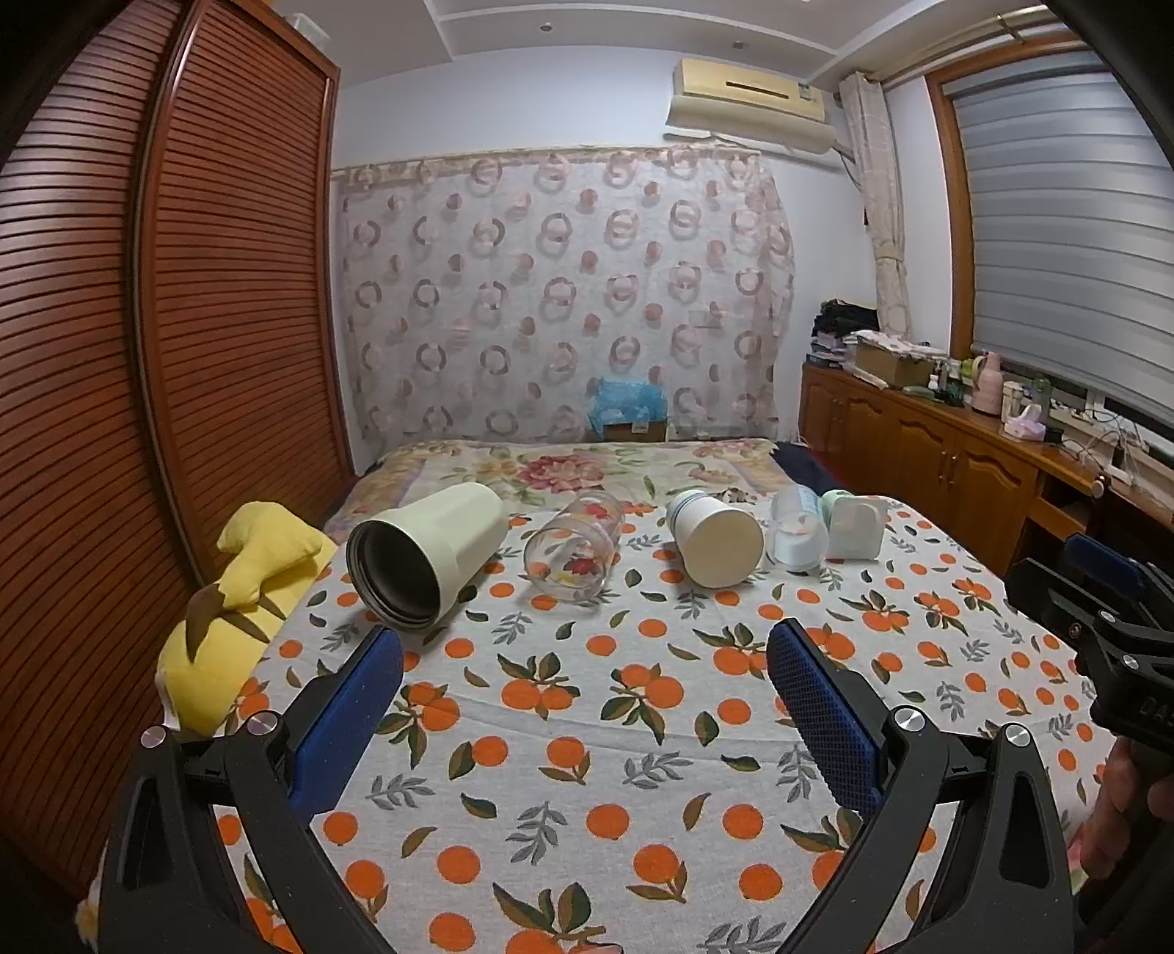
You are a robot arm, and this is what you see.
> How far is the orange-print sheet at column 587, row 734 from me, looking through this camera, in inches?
The camera is 9.3 in from the orange-print sheet at column 587, row 734.
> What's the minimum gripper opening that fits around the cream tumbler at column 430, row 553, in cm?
Looks like 7.9 cm.
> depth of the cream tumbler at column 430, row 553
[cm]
28.9 cm, roughly.
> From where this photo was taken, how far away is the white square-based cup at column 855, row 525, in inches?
That's 15.0 in.
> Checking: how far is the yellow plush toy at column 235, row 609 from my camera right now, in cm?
I'd say 42.7 cm.
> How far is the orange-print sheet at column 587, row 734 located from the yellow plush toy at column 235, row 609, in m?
I get 0.481 m.
